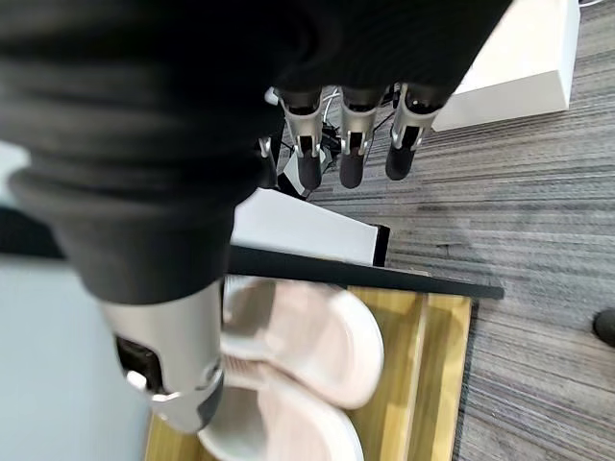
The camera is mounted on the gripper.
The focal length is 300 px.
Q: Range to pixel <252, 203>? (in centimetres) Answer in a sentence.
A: The distance between the lens and pixel <252, 203> is 53.2 cm.
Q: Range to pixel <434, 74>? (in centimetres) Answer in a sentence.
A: The distance between the lens and pixel <434, 74> is 7.0 cm.
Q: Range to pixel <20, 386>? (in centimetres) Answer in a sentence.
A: The distance between the lens and pixel <20, 386> is 33.5 cm.
